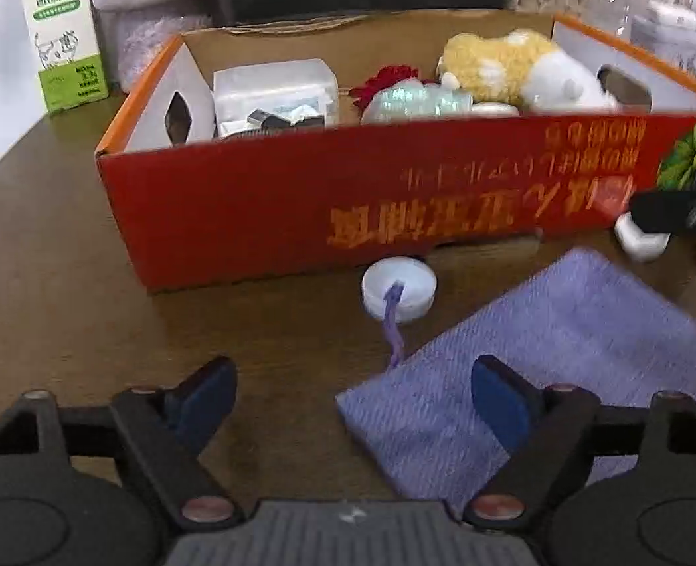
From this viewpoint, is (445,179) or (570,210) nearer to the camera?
(445,179)

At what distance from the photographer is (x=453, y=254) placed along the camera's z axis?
0.736 feet

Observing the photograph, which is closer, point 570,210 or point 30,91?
point 570,210

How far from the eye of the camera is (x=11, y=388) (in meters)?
0.172

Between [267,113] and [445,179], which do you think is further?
[267,113]

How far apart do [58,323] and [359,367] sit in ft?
0.459

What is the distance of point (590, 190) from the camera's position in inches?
8.36

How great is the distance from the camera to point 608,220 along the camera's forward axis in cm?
22.8

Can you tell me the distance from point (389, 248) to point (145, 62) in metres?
0.347

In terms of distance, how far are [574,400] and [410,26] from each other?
34.5 centimetres

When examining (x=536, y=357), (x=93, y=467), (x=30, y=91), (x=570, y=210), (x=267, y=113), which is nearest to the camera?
(x=93, y=467)

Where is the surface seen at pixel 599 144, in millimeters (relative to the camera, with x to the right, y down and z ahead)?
(112, -60, 194)

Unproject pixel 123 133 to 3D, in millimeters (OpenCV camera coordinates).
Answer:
(-95, -62, 187)

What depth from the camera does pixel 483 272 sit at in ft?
0.705

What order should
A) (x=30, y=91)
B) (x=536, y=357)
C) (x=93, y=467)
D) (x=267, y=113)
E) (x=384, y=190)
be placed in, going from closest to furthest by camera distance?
(x=93, y=467)
(x=536, y=357)
(x=384, y=190)
(x=267, y=113)
(x=30, y=91)

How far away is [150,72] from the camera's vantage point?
0.813 ft

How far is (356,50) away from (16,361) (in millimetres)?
319

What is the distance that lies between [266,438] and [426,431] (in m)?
0.052

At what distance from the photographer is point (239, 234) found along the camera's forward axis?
198mm

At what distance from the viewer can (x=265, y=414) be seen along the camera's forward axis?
16.5 centimetres

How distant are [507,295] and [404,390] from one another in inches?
2.55

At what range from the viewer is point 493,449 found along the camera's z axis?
0.145 meters

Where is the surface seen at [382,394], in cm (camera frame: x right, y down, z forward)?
(1.2, 3.7, 16.3)
